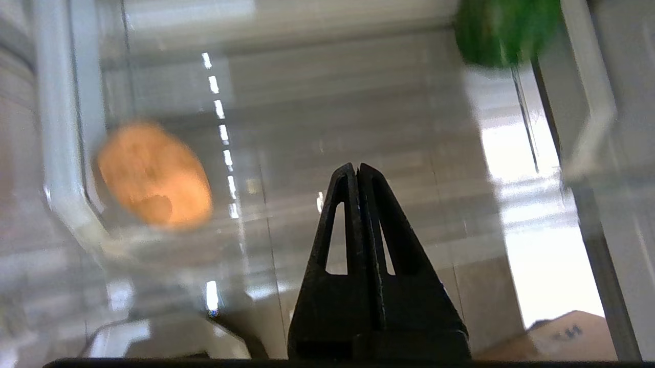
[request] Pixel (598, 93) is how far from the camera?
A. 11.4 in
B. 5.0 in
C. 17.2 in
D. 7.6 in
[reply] A
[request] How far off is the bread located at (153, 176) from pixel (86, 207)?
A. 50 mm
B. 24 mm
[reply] A
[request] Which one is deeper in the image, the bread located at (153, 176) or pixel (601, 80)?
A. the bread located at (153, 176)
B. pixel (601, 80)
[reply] B
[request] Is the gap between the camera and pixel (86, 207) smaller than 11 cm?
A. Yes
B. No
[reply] B
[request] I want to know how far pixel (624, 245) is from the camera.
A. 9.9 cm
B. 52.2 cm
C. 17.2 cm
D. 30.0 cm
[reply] D
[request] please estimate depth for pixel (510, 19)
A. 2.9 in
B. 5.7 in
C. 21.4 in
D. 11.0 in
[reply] D
